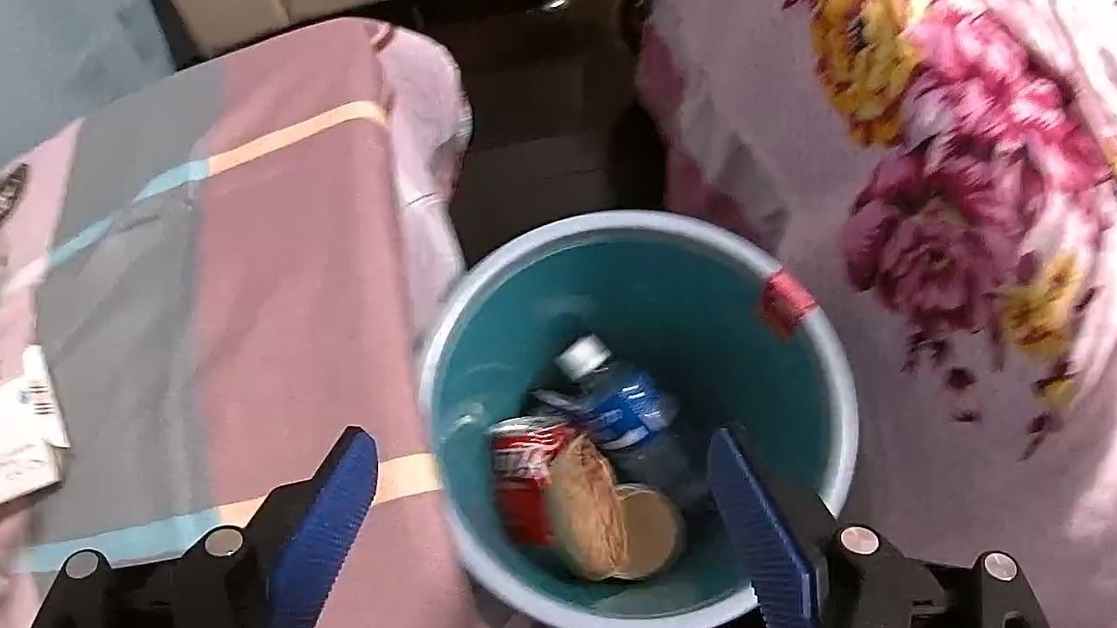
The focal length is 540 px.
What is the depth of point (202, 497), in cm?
19.1
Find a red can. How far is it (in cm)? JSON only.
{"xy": [525, 448], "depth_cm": 39.0}
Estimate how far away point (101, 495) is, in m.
0.19
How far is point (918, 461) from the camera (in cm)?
25.7
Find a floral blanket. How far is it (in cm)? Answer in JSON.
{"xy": [904, 67], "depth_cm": 23.8}
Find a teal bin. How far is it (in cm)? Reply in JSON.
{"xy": [666, 289], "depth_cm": 35.1}
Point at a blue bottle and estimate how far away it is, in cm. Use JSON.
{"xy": [628, 416], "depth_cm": 38.5}
